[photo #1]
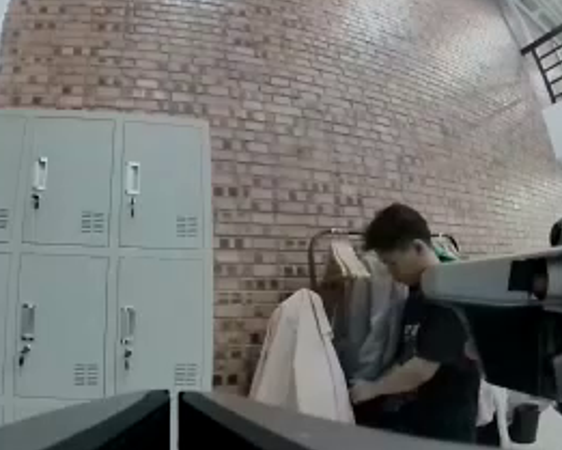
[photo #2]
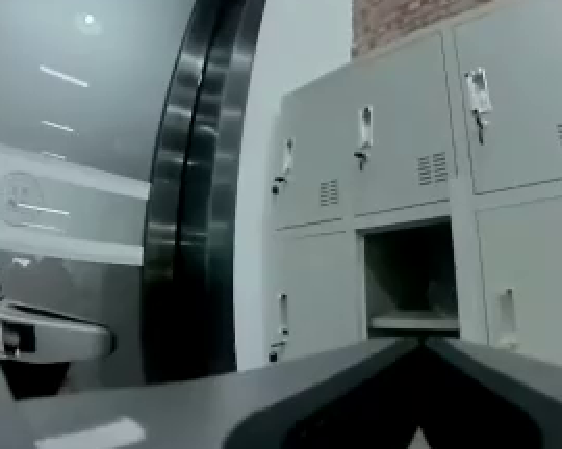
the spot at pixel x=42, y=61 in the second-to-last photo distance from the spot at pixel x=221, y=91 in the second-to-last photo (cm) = 91
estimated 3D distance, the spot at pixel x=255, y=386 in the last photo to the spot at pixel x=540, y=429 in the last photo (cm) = 7
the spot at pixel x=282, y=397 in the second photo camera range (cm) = 7
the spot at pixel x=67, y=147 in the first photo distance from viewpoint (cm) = 80
